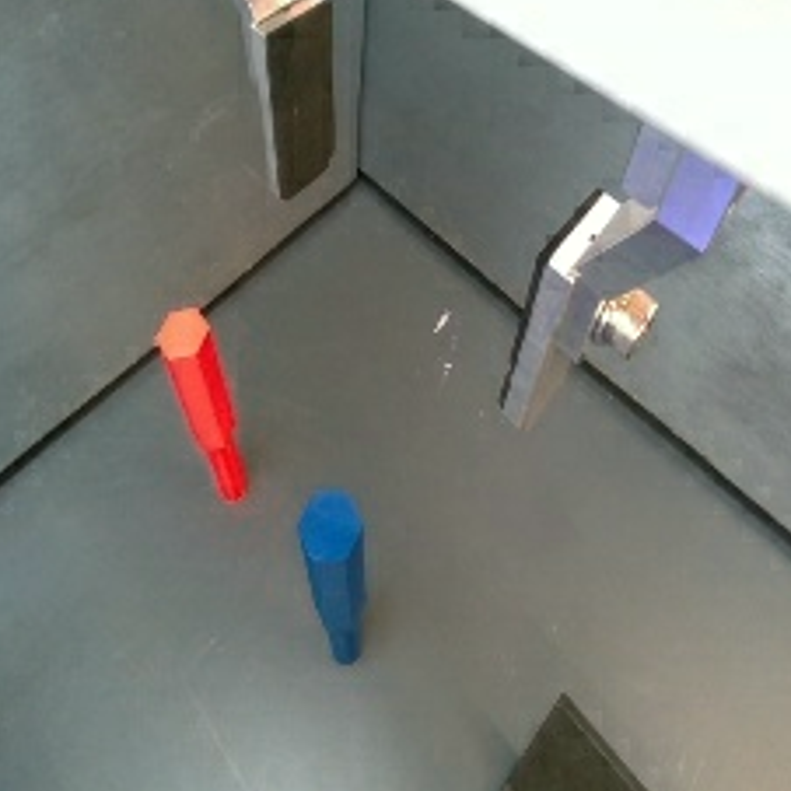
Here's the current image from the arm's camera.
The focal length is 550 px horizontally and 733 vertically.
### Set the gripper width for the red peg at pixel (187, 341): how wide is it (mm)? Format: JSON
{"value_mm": 20}

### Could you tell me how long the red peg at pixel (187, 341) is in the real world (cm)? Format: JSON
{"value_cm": 9.6}

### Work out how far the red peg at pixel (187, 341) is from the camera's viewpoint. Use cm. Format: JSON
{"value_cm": 23.1}

